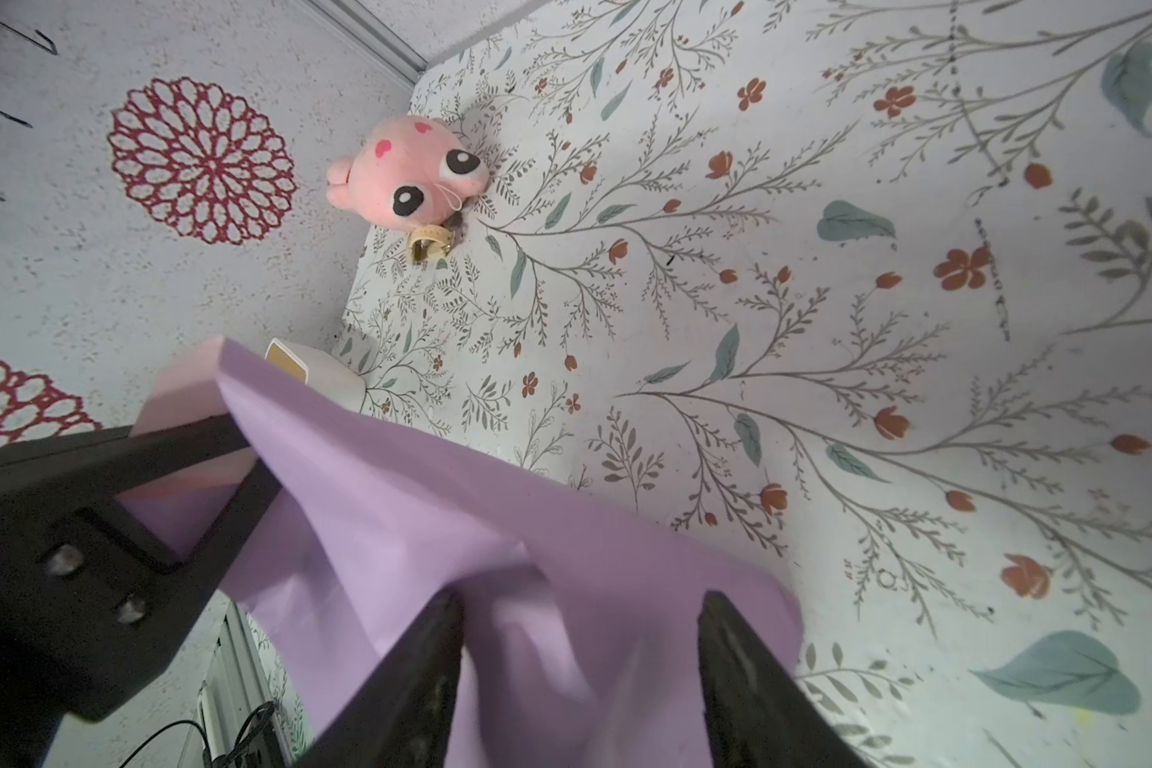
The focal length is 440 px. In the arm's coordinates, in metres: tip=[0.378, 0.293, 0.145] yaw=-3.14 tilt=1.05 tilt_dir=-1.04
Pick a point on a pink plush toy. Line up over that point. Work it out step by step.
Pink plush toy: at (412, 177)
Going straight down, the gripper lands at: (762, 584)
Gap right in the picture ≈ -0.230 m
Gap up in the picture ≈ 0.293 m
Picture right, in the arm's axes = (cos(yaw), sin(yaw)) = (cos(-3.14), sin(-3.14)) = (-1.000, -0.002)
Picture up, in the arm's axes = (-sin(yaw), cos(yaw)) = (0.002, -1.000)
Move = gap right × picture right + gap up × picture up = -0.230 × (-1.000, -0.002) + 0.293 × (0.002, -1.000) = (0.231, -0.293) m
New position = tip + move = (0.378, 0.293) + (0.231, -0.293) = (0.609, 0.000) m
Distance to move = √(0.231² + (-0.293)²) = 0.373 m
Lined up already (within 0.02 m)? 0.373 ≥ 0.02, so no
